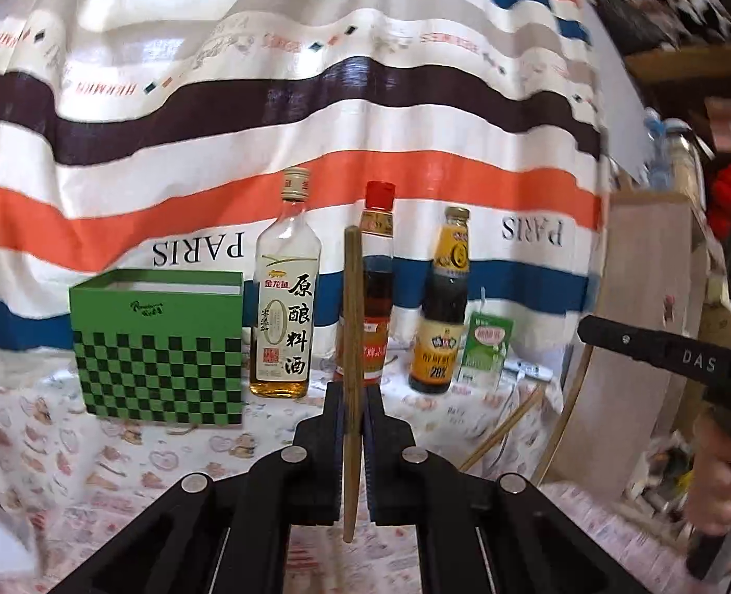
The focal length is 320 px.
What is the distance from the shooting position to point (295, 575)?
22.7cm

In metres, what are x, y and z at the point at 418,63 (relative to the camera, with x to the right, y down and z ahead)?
(0.075, -0.313, 0.341)

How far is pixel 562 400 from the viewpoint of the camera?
47.0 centimetres

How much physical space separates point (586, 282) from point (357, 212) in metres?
0.395

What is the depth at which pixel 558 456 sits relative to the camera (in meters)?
0.455

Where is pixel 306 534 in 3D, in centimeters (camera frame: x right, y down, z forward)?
(-6.5, 27.4, 29.0)

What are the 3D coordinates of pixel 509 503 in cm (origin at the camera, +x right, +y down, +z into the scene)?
(3.2, 4.4, 5.4)

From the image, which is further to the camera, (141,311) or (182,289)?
(182,289)

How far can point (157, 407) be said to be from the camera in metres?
0.243

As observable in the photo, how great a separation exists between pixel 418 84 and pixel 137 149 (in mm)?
344

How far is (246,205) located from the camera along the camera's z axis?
370 millimetres

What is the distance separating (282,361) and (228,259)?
0.483ft

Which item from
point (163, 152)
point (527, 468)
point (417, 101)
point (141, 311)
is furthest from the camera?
point (527, 468)

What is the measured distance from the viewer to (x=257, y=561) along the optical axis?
3.8 cm

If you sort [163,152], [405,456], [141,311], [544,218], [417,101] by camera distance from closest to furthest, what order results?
1. [405,456]
2. [141,311]
3. [163,152]
4. [417,101]
5. [544,218]

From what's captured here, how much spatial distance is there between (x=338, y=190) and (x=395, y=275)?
0.425 ft

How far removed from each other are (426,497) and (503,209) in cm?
46.6

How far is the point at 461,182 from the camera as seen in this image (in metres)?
0.391

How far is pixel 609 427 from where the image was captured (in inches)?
14.74

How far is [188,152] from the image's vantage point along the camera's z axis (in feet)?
0.883

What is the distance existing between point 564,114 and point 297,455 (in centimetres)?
54.1

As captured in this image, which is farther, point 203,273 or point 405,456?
point 203,273

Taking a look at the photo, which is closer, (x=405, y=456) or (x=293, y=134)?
(x=405, y=456)
